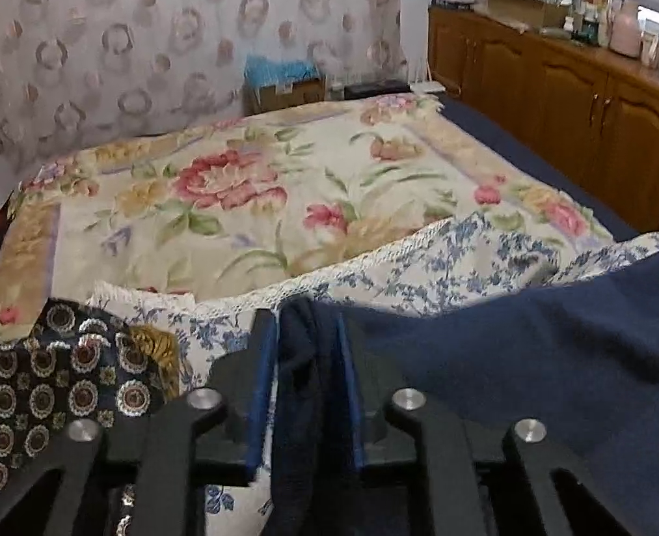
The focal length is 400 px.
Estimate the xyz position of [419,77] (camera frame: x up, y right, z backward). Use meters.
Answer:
(1.079, 0.533, -2.079)

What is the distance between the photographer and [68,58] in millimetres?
1322

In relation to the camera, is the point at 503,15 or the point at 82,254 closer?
the point at 82,254

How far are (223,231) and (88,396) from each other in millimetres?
683

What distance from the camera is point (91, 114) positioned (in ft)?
5.042

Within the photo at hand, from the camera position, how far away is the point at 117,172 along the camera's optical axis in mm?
992

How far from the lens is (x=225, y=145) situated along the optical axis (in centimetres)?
109.5

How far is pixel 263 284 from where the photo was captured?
692 mm

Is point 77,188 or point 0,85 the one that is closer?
point 77,188

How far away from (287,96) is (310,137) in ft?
2.119

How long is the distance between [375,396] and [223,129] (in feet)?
4.043

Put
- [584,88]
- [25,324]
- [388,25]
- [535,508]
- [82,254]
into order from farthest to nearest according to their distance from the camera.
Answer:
[388,25] > [584,88] > [82,254] > [25,324] > [535,508]

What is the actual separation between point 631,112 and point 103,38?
7.058 ft

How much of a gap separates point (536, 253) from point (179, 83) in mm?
1677

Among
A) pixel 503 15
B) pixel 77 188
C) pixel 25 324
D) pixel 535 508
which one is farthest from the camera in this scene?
pixel 503 15

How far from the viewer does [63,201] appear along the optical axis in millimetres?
869

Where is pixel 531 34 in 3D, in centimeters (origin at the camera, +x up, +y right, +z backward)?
(93.9, 86.9, -130.2)

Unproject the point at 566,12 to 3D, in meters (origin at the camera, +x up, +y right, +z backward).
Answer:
(1.080, 1.083, -1.264)

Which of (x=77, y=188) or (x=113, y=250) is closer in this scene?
(x=113, y=250)

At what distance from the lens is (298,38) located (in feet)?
5.565

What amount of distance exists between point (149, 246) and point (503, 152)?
3.140 ft

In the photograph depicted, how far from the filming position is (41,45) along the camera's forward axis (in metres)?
1.226

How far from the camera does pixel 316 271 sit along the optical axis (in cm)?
70.5
